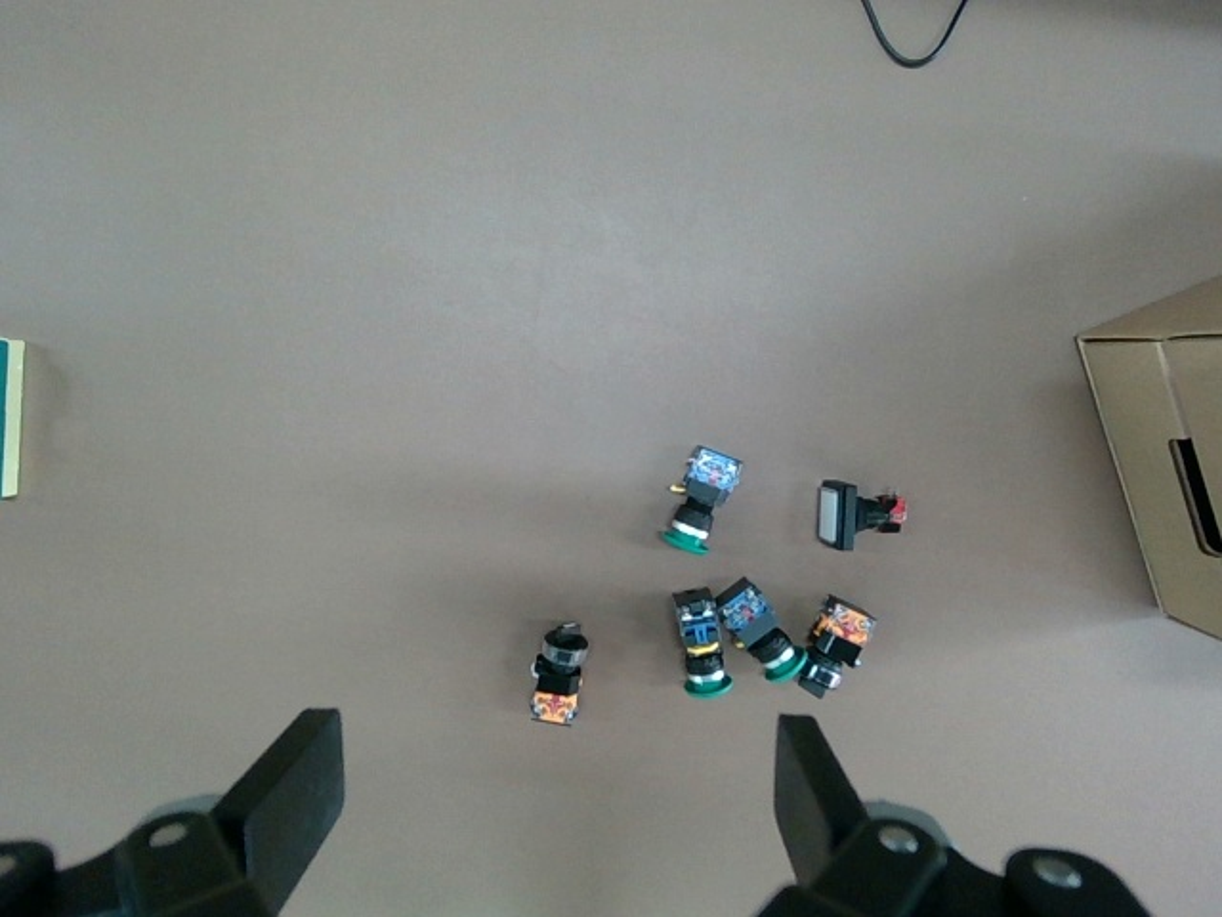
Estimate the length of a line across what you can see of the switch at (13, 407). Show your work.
Actual span ≈ 11.6 cm
Opposite edges: (13, 341), (13, 497)
Apparent span = 497 - 341 = 156 px
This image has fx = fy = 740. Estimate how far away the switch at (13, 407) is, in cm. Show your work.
Depth = focal length × actual span / apparent span = 740 × 11.6 / 156 = 55.0 cm
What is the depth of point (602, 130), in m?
0.543
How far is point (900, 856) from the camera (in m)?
0.101
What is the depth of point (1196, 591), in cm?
54.5
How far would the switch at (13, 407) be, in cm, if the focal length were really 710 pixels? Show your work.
Depth = focal length × actual span / apparent span = 710 × 11.6 / 156 = 52.8 cm
